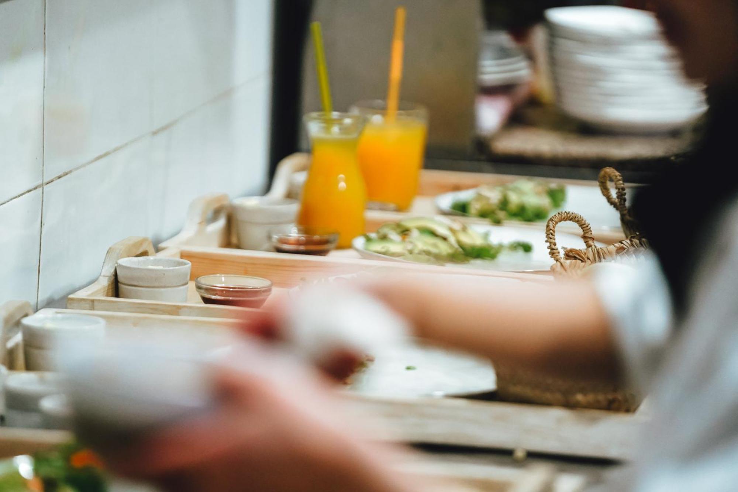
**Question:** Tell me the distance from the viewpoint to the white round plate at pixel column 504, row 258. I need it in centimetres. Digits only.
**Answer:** 148.0

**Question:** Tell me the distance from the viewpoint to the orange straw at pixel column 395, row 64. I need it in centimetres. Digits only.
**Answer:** 168.8

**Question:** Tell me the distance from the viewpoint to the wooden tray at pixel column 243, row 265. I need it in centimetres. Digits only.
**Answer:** 137.9

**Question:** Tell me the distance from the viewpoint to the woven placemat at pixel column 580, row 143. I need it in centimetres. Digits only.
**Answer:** 207.4

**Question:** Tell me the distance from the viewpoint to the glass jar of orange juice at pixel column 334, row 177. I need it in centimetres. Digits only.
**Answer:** 153.8

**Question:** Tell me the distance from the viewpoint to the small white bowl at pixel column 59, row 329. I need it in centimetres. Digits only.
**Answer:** 107.2

